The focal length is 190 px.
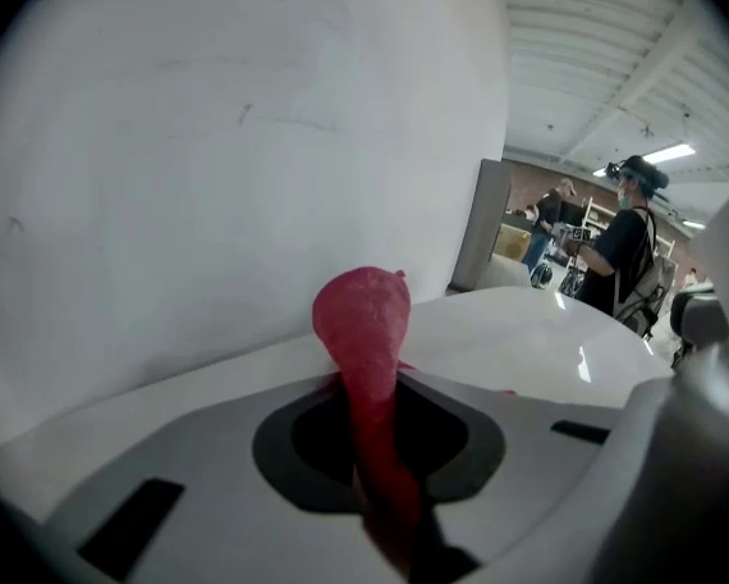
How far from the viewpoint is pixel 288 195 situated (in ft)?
0.459

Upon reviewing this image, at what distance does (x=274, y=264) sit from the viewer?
157mm

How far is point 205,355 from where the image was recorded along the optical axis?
13.1 centimetres

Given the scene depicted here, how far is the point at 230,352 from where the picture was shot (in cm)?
15.0

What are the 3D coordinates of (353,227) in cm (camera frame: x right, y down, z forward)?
(-1.3, -7.5, 21.7)

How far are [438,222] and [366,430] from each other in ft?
1.508

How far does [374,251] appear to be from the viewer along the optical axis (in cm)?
26.9

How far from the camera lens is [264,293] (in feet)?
0.523

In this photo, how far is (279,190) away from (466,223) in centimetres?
75.3

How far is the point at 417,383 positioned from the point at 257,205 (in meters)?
0.154

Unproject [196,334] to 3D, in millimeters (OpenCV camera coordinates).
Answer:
(-129, 35, 121)

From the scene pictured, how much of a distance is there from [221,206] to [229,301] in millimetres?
72

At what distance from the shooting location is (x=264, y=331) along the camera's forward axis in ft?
0.567

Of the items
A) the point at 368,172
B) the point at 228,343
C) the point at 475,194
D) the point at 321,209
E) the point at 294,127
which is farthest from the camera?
the point at 475,194

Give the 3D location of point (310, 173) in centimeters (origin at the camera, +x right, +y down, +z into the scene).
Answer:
(-4.7, -10.1, 14.5)

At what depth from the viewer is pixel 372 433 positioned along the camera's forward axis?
3.20 inches

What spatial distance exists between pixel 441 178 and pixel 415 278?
9.20 inches

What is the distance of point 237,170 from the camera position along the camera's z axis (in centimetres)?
10.2

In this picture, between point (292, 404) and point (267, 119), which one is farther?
point (267, 119)

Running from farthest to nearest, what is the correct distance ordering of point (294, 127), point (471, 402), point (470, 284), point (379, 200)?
point (470, 284), point (379, 200), point (294, 127), point (471, 402)

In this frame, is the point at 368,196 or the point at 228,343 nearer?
the point at 228,343

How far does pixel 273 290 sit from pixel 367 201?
14.7 centimetres

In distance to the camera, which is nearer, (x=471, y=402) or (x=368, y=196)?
(x=471, y=402)
